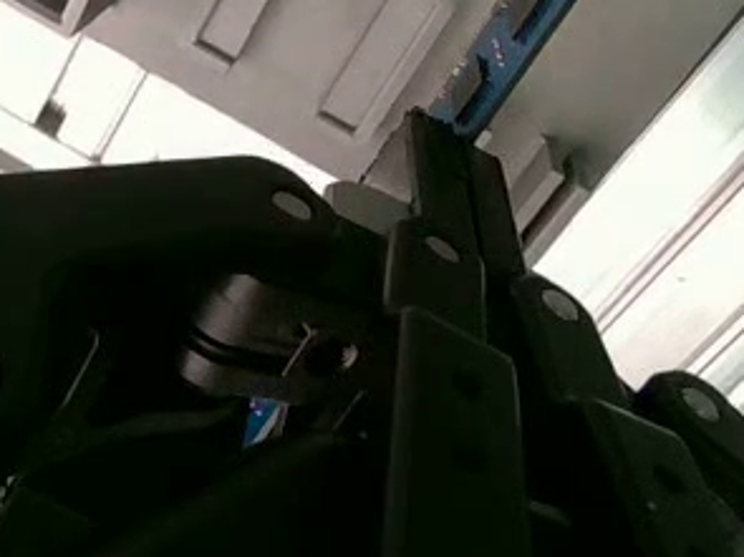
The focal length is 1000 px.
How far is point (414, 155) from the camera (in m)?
0.151
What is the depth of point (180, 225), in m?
0.100
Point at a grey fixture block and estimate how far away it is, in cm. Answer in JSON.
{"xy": [389, 51], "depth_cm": 29.6}
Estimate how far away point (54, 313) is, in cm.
8.2
